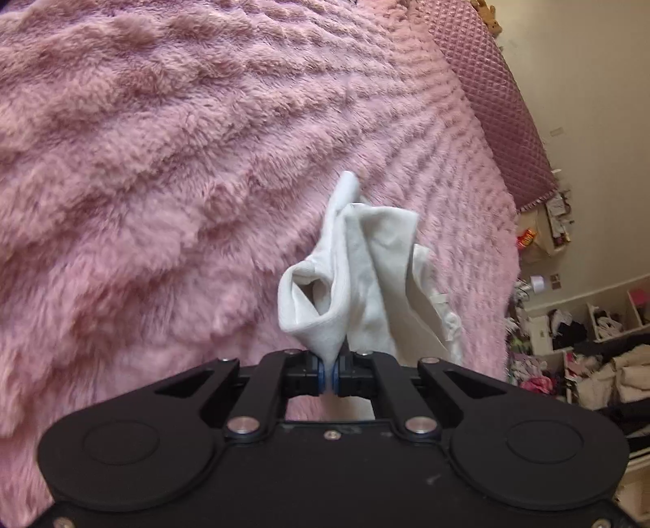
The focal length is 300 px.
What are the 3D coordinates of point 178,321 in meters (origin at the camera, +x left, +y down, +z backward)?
(0.103, 0.040, -0.179)

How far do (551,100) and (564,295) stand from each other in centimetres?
172.3

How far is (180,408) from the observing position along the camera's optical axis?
0.196 ft

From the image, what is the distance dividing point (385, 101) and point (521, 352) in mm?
2425

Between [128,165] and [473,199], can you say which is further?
[473,199]

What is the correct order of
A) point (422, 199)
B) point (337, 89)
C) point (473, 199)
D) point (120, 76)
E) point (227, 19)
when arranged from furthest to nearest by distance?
1. point (473, 199)
2. point (422, 199)
3. point (337, 89)
4. point (227, 19)
5. point (120, 76)

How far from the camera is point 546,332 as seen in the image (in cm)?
216.2

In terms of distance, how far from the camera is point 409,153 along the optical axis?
2.097 ft

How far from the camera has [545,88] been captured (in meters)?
1.41

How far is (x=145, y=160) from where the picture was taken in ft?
0.58

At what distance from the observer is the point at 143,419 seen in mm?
52

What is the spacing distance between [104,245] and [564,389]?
2.67m

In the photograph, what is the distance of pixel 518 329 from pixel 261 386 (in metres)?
1.74

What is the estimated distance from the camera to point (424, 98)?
103.0 cm

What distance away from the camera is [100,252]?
144mm

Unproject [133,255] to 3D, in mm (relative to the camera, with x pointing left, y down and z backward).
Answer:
(126, -5, -160)

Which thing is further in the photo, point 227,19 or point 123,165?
point 227,19

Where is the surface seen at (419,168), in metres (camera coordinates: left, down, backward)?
(-0.205, -0.223, -0.672)

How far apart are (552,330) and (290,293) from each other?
9.528 feet

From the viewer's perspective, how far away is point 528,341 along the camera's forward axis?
2.22 m

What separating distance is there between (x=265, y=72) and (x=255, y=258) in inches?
8.96

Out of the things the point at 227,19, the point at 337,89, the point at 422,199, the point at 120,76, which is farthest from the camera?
the point at 422,199
